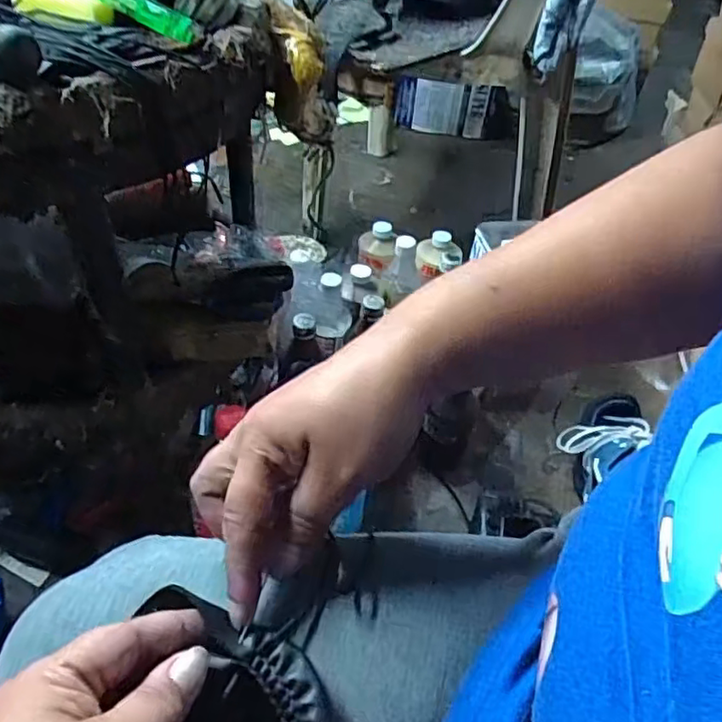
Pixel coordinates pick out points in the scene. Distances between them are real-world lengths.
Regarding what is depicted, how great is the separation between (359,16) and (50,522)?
2.650 feet

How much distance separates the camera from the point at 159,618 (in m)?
0.26

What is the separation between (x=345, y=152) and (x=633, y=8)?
0.97 meters

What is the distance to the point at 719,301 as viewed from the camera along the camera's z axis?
0.28 meters

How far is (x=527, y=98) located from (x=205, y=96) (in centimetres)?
65.5

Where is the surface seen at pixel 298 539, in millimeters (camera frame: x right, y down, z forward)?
(-28, 79, 283)

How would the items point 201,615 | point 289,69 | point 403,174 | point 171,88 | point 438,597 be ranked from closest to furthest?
point 201,615, point 438,597, point 171,88, point 289,69, point 403,174

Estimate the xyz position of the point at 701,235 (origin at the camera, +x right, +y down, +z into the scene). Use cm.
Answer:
(14.6, -5.4, 27.6)

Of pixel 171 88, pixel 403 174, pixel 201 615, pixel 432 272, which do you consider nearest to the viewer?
pixel 201 615

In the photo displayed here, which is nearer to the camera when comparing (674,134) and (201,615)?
(201,615)

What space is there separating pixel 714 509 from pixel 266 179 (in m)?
1.35

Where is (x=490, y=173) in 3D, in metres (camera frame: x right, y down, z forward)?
(0.288, -0.416, 1.425)

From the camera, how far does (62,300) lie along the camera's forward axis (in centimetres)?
62.2

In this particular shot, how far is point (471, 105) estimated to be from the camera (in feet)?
4.79

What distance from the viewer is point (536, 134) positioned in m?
1.02

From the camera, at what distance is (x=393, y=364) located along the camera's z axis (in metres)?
0.28

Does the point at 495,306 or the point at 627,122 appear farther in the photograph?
the point at 627,122

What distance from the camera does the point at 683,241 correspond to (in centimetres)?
27.7

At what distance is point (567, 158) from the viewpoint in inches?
59.82

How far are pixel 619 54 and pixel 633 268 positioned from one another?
146.4 centimetres

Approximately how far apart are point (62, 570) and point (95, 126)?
563mm

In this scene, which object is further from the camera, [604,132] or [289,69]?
[604,132]

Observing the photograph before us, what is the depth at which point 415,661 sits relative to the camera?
0.28 meters
